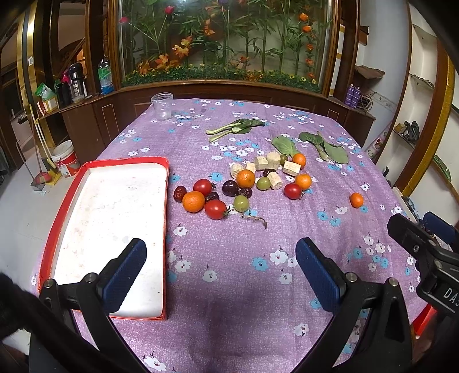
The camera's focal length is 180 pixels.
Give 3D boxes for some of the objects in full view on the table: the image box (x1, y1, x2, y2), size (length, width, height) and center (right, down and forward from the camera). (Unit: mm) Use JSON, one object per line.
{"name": "red cherry tomato", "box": [205, 199, 228, 220], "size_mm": [31, 25, 24], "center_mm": [-22, 40, 275]}
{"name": "small orange fruit", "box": [182, 191, 205, 213], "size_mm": [32, 26, 28], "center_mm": [-57, 29, 279]}
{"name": "small orange fruit", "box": [236, 169, 255, 188], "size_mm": [30, 21, 30], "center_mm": [29, -8, 326]}

